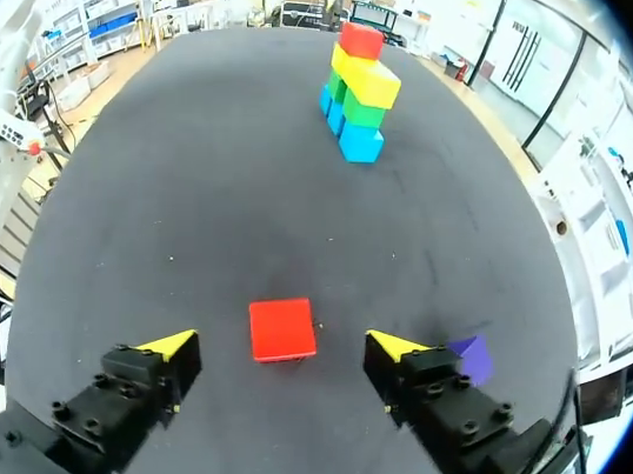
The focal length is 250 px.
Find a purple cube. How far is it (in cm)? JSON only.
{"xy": [472, 355], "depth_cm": 11.3}
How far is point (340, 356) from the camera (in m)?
0.140
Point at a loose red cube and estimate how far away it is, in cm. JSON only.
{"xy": [282, 329], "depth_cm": 11.6}
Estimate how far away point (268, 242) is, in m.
0.173
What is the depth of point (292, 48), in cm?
38.5
